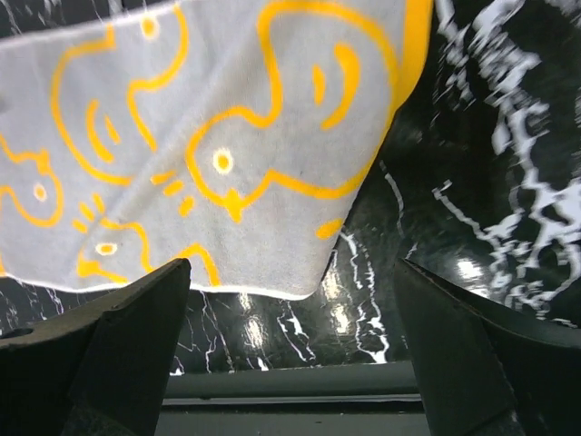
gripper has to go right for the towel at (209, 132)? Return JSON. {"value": false}
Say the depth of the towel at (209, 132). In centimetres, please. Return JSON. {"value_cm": 27.4}
